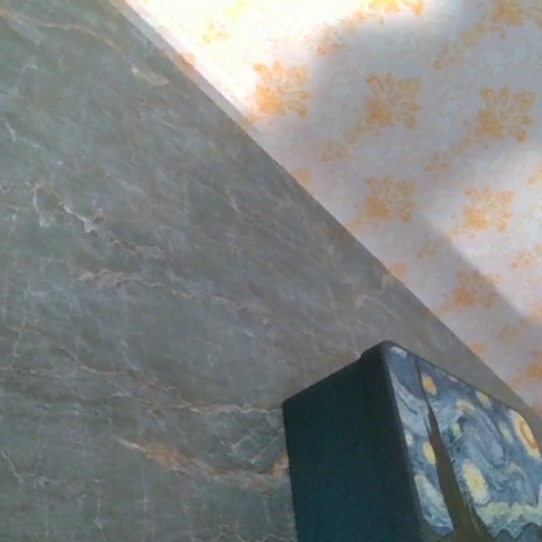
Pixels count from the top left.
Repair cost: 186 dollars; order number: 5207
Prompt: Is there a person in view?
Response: No, nobody is visible.

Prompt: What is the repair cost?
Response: 186 dollars

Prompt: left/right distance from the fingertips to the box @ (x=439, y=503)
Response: Right by 7.0cm.

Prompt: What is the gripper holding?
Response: Nothing that can be seen.

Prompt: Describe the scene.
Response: A dark box-like object with a swirling, starry night painting on one face sits on a grey-green marble-patterned surface. Beyond the surface's diagonal edge is a pale area with an orange floral pattern, partly in bright light and partly in shadow.

